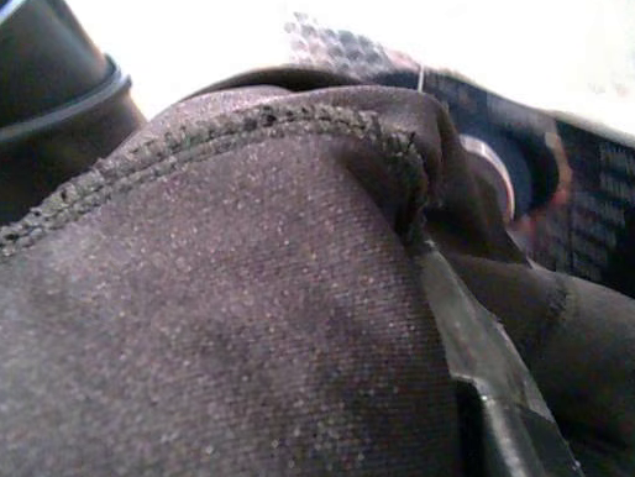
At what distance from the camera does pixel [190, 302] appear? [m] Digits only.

0.054

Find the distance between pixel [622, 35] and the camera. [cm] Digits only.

13.0

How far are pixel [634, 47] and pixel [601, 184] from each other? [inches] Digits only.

2.2

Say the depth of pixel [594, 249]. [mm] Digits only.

195

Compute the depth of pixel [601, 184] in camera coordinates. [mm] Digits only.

174

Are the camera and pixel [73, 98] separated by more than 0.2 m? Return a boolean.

true

